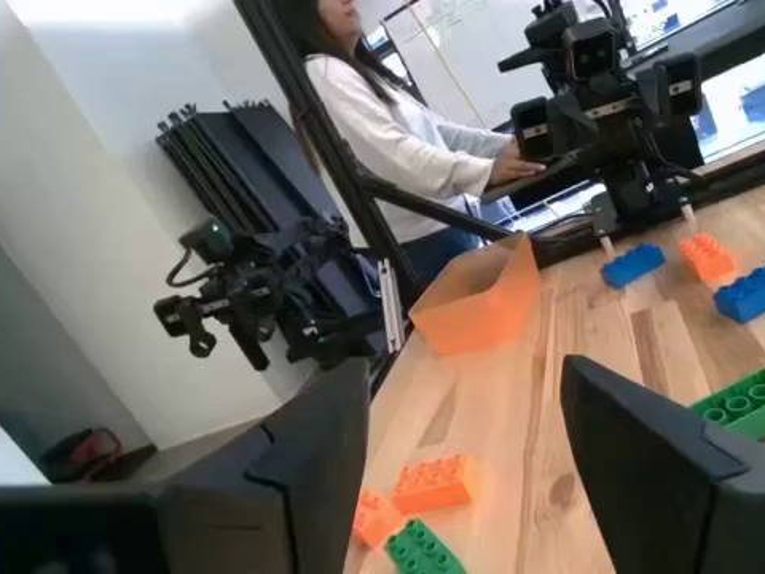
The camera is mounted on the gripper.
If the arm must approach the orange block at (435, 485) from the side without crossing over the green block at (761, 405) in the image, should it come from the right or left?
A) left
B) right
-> A
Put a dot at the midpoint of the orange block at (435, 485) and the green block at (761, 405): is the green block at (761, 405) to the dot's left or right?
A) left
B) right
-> B
